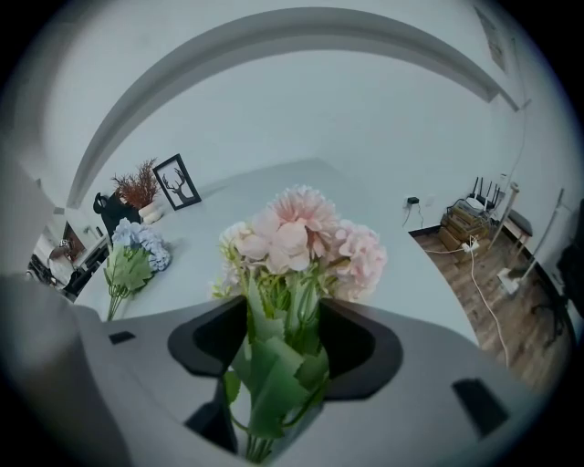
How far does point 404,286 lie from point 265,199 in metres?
0.32

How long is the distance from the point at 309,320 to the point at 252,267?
0.05m

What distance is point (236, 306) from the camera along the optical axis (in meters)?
0.07

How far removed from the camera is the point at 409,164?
0.65m

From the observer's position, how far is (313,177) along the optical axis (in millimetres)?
406

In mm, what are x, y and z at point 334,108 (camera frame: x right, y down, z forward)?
(229, -600, 513)

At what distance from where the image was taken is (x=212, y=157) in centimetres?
64.5

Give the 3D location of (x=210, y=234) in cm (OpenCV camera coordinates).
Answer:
(-15.7, 0.6, 26.1)

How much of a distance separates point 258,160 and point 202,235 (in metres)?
0.56

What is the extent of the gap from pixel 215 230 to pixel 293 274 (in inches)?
9.50

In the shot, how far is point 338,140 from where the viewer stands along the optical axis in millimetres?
606

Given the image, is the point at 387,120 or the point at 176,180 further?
the point at 387,120

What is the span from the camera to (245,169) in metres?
0.69

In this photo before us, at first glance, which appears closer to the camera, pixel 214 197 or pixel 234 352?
pixel 234 352

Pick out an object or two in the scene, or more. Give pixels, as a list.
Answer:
- blossoms [297, 242]

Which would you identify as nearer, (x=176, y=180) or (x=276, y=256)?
(x=276, y=256)

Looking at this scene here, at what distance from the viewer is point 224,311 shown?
0.206 feet

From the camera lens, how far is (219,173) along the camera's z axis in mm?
700
